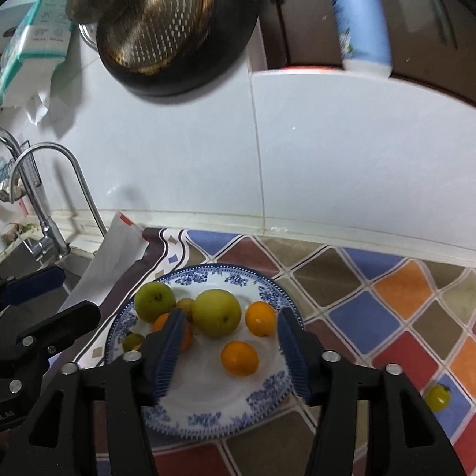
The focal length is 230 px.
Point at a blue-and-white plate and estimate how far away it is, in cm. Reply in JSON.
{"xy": [208, 402], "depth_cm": 16.7}
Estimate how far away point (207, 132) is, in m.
0.249
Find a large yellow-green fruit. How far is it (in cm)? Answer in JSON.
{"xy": [216, 311], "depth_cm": 20.8}
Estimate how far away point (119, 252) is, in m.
0.324
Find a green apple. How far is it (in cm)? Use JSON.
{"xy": [155, 300], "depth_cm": 22.8}
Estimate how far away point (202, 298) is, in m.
0.218
